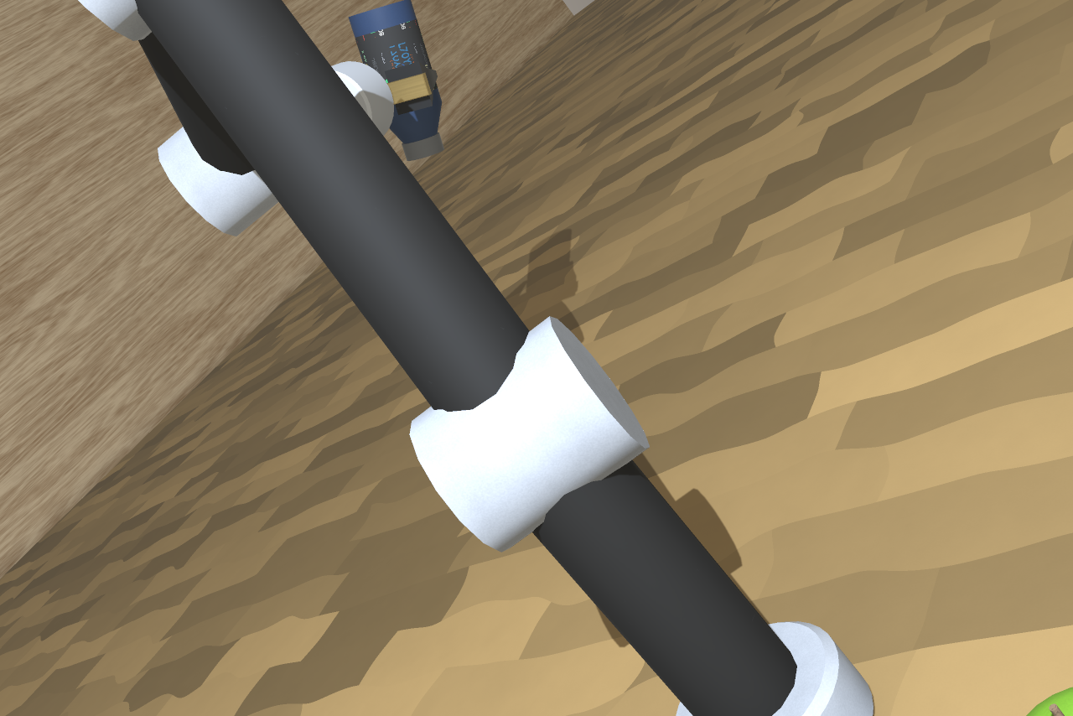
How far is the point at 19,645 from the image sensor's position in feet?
6.196

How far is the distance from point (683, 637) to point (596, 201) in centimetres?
127.1

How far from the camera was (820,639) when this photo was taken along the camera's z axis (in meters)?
0.494

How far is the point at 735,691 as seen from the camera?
1.540 ft

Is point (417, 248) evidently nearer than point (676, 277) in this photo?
Yes

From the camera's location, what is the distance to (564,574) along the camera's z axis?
786 mm

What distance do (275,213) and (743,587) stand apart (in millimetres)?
3211

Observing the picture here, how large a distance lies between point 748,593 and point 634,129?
4.648 ft

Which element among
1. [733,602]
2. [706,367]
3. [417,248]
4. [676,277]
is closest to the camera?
[417,248]

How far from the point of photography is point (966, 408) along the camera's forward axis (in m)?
0.626

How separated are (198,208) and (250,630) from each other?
2.101 feet

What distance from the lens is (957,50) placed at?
3.715 ft

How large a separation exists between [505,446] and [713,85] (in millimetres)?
1472

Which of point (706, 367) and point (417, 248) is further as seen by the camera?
point (706, 367)

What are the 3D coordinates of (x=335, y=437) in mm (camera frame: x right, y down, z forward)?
(-278, 110, 1581)

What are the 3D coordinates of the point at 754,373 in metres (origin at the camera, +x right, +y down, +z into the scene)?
(0.161, 0.011, 0.844)

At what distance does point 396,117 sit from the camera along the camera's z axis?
842 millimetres

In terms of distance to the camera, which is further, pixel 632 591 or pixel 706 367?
pixel 706 367

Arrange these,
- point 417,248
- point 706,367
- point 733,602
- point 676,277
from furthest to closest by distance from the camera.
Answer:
point 676,277
point 706,367
point 733,602
point 417,248

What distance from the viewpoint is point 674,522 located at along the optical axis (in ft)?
1.521

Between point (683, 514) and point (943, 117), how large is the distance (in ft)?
1.603

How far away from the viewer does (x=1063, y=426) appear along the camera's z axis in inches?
22.01

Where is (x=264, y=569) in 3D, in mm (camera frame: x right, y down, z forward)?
(-307, 239, 1288)
